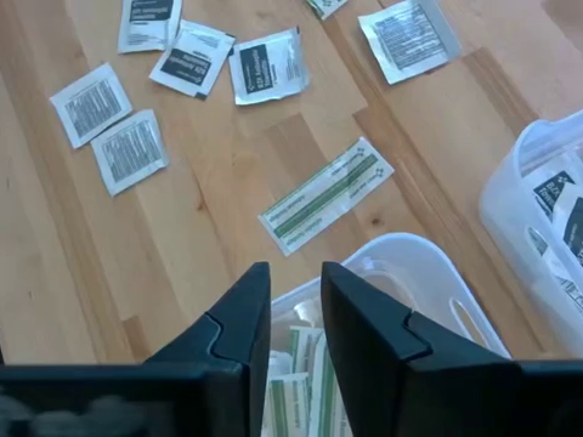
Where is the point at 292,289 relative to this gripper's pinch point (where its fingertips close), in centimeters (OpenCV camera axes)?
(-0.4, 2.8, 14.8)

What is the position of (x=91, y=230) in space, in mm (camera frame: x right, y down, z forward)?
(-148, 9, 284)

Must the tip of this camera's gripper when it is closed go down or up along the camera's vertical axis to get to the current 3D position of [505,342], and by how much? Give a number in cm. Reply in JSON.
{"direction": "down", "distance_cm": 5.5}

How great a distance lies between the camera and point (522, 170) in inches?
9.73

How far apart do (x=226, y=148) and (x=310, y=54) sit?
0.092 meters

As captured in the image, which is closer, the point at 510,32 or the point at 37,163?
the point at 510,32

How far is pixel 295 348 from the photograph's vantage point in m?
0.243

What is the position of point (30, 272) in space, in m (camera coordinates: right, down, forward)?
(-0.196, 0.041, 0.284)

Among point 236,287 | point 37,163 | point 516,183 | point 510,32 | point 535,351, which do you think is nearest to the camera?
point 236,287

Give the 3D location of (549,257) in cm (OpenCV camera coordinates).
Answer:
(13.1, 2.0, 20.9)

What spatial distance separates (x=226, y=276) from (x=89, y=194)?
4.94 inches

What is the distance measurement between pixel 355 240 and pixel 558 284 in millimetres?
111

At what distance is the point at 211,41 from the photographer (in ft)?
0.981

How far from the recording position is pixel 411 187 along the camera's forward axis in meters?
0.261

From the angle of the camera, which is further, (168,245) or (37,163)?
(37,163)

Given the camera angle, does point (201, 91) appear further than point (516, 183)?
Yes

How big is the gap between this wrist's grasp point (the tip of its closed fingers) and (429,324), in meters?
0.043

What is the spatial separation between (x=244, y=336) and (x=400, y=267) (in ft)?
0.650

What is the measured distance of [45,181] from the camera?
297 millimetres

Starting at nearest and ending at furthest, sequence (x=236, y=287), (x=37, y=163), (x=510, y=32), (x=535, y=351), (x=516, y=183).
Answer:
(x=236, y=287) < (x=516, y=183) < (x=535, y=351) < (x=510, y=32) < (x=37, y=163)

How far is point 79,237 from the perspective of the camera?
28.5 cm

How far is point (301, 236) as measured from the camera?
0.866 feet

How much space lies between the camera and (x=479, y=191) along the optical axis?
0.838 feet

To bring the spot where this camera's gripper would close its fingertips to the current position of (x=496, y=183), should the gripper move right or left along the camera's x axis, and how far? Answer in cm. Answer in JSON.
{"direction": "right", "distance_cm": 10.5}

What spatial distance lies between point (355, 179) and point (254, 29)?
14.0cm

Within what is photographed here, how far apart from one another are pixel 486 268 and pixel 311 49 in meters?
0.190

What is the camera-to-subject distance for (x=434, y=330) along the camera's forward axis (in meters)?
0.070
